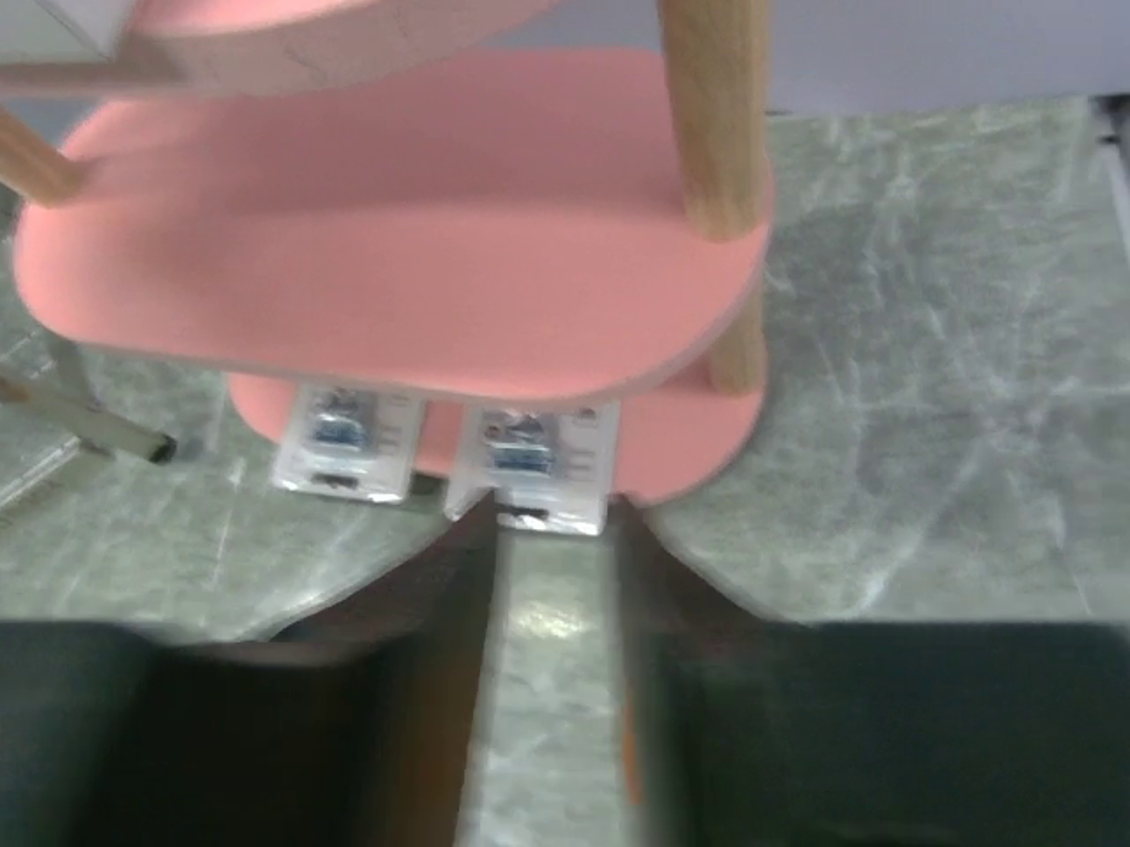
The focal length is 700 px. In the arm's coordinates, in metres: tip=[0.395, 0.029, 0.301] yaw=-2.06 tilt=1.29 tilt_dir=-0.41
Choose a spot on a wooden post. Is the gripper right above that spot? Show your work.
Wooden post: at (37, 172)
Going straight down, the gripper lands at: (708, 637)
Gap right in the image ≈ -0.304 m
Gap up in the image ≈ 0.216 m
Image right, in the arm's axes = (cos(yaw), sin(yaw)) = (cos(-2.06), sin(-2.06)) = (-0.470, -0.883)
Image up, in the arm's axes = (-sin(yaw), cos(yaw)) = (0.883, -0.470)
Move = gap right × image right + gap up × image up = -0.304 × (-0.470, -0.883) + 0.216 × (0.883, -0.470) = (0.334, 0.167) m
Target = tip + move = (0.395, 0.029) + (0.334, 0.167) = (0.729, 0.196) m
Distance to move = √(0.334² + 0.167²) = 0.373 m
Lined up (within 0.02 m)? 0.373 ≥ 0.02, so no
